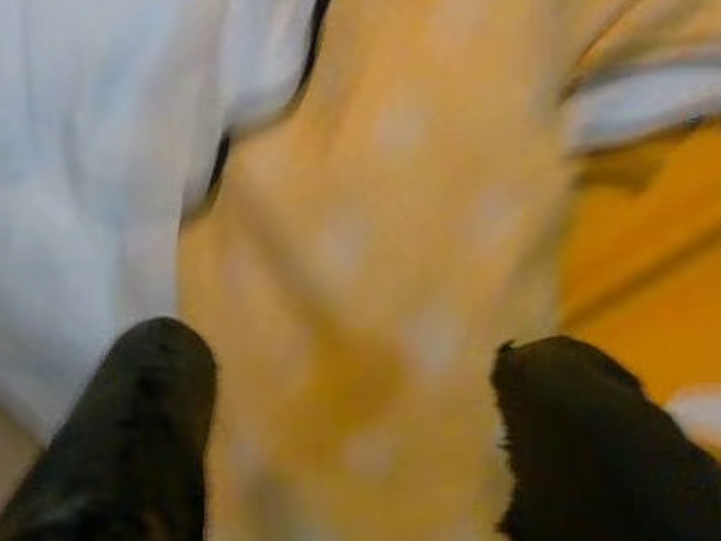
Prompt: The spot at pixel column 14, row 126 and the spot at pixel column 266, row 22: which is further from the camera?
Response: The spot at pixel column 14, row 126

Prompt: How far into the scene is the spot at pixel column 262, row 380, counting from the camera in m? Round it.
Response: 0.16 metres

Prompt: Which is at a greater distance from the camera, the spot at pixel column 96, row 184 or the spot at pixel column 271, row 427?
Response: The spot at pixel column 96, row 184

Prompt: Estimate the camera's range to the spot at pixel column 9, row 94. Use m. Round it.
Response: 0.22 metres

Prompt: Distance from the spot at pixel column 96, row 184 to the spot at pixel column 9, row 94 in m? Round it.
Response: 0.04 metres

Prompt: Tell me the distance between the spot at pixel column 68, row 85 and the spot at pixel column 262, row 380. Use m. Round it.
Response: 0.13 metres

Prompt: Camera distance of the spot at pixel column 68, row 85 in m? Round it.
Response: 0.22 metres

